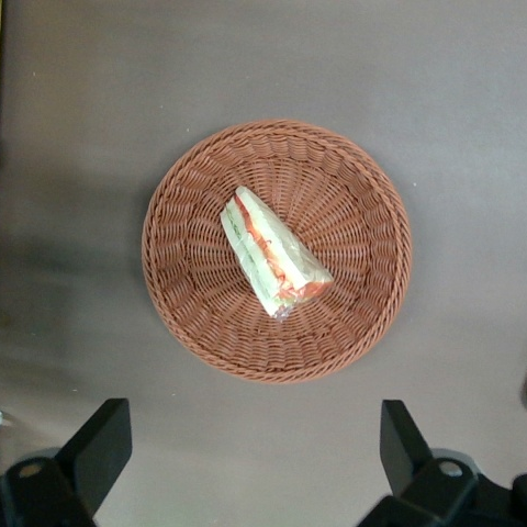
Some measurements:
The gripper needs to line up with the round reddish-brown basket at pixel x=359, y=213; what side-to-side move does that take (m)? Answer in a sentence. Compared with the fingertips, the round reddish-brown basket at pixel x=359, y=213 sits off to the side by 0.094 m right.
Would a 0.2 m advance of the TCP along its approach vector fall short of the round reddish-brown basket at pixel x=359, y=213? (Y/N) Y
What advance is still needed to bring the fingertips level with the sandwich at pixel x=271, y=254 (m)? Answer in a sentence. Moving straight along its axis, the tool tip reaches the level of the sandwich at pixel x=271, y=254 after 0.259 m.
